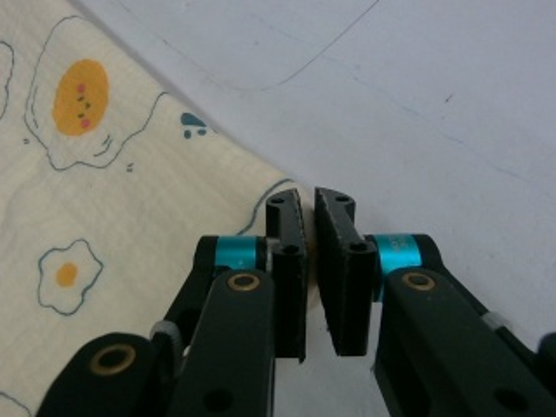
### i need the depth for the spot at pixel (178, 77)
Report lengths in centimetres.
The spot at pixel (178, 77) sits about 18 cm away.

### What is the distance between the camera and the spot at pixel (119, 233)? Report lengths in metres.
That's 0.15 m.

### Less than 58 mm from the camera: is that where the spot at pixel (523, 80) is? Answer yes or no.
no

